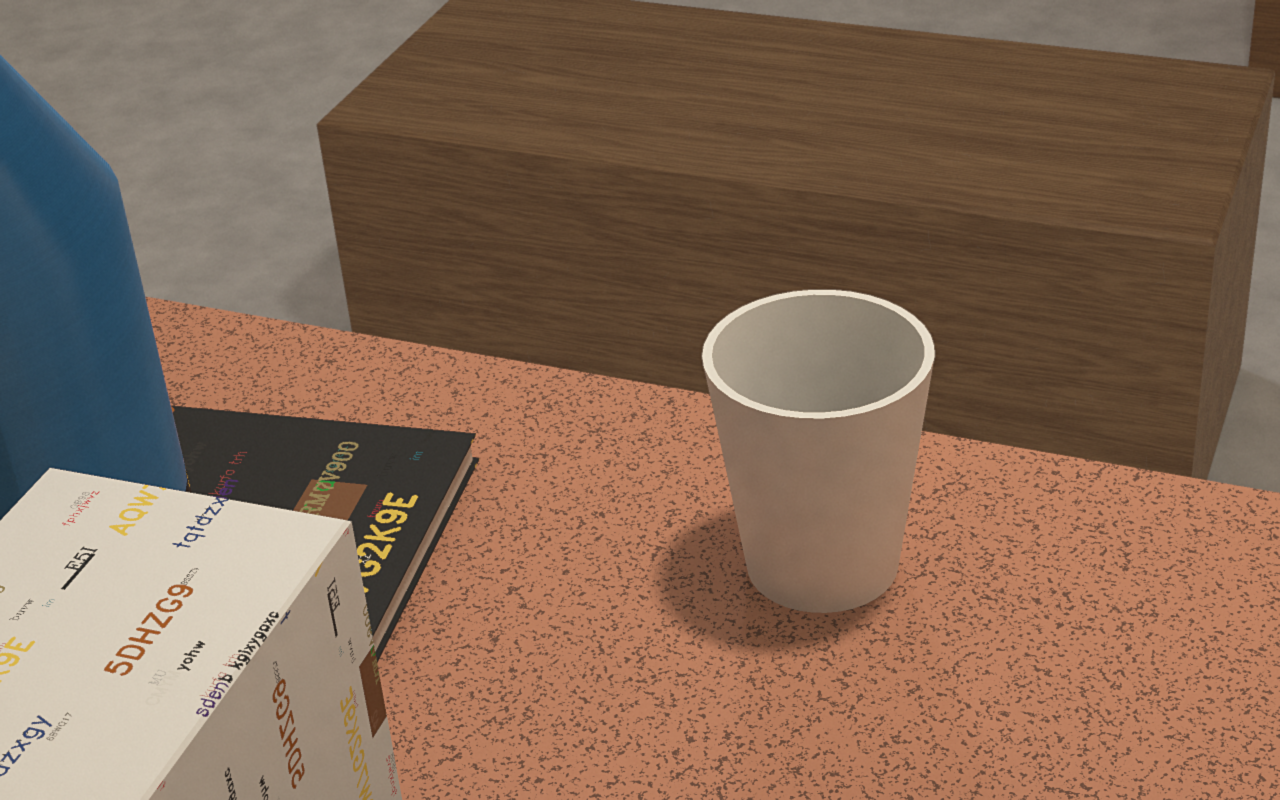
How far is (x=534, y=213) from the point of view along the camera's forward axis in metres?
1.890

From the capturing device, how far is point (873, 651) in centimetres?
67.0

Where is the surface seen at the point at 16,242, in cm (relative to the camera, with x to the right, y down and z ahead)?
(-12.6, -3.2, 43.0)

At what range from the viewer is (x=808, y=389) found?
2.299 ft

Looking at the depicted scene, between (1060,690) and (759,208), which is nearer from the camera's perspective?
(1060,690)

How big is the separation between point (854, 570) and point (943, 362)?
1.157m

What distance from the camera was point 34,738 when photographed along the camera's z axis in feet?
1.156

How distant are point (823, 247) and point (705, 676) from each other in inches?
45.51

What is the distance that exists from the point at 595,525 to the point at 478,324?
1.269 m

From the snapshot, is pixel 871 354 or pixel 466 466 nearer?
pixel 871 354

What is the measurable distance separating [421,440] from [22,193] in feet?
1.100

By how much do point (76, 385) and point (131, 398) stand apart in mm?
19

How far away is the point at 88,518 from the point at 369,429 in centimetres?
36.6

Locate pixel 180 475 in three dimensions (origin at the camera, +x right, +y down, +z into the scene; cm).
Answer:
(-10.8, 1.8, 49.7)

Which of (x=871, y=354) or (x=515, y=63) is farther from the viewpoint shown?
(x=515, y=63)

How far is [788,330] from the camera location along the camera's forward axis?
690 mm

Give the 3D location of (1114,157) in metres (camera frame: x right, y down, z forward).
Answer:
(0.396, -0.202, 1.772)

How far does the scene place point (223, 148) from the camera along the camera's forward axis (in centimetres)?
259.2

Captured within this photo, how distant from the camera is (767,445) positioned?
2.109ft

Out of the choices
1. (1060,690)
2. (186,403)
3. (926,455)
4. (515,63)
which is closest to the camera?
(1060,690)

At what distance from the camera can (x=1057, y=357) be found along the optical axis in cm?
176.6

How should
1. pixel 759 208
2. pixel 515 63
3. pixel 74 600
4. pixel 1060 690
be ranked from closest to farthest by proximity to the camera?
pixel 74 600
pixel 1060 690
pixel 759 208
pixel 515 63

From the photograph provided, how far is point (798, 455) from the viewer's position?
0.641 m
